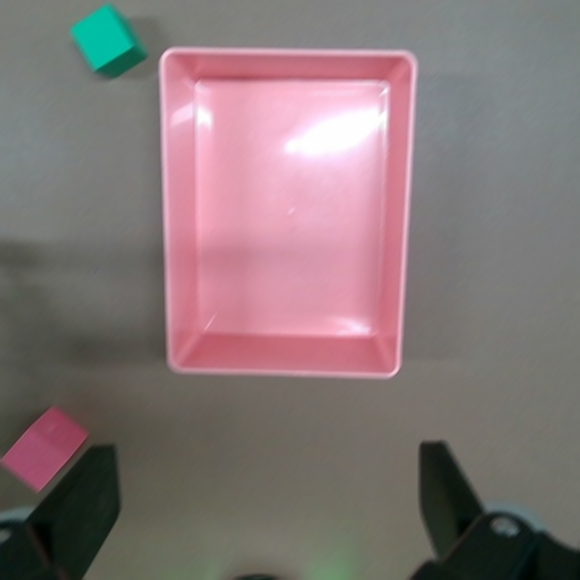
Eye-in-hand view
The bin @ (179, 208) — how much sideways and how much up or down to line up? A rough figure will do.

left 12 cm; up 7 cm

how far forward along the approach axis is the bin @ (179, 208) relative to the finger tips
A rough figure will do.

approximately 39 cm

